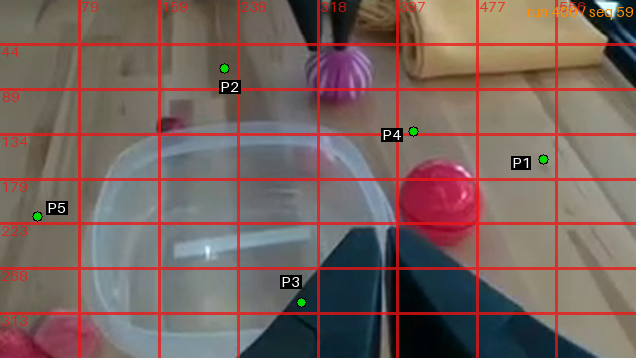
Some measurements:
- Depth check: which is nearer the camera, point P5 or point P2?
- Point P5
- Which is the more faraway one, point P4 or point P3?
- Point P4
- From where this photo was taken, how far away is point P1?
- 508 mm
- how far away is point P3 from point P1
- 466 mm
